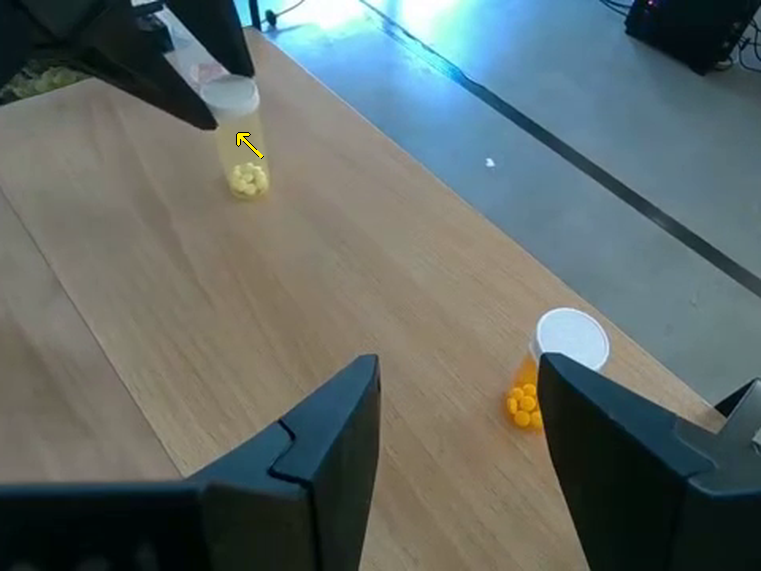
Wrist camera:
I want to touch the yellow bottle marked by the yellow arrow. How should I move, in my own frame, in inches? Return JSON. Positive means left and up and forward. {"left_in": 4.0, "up_in": 1.4, "forward_in": 6.8}
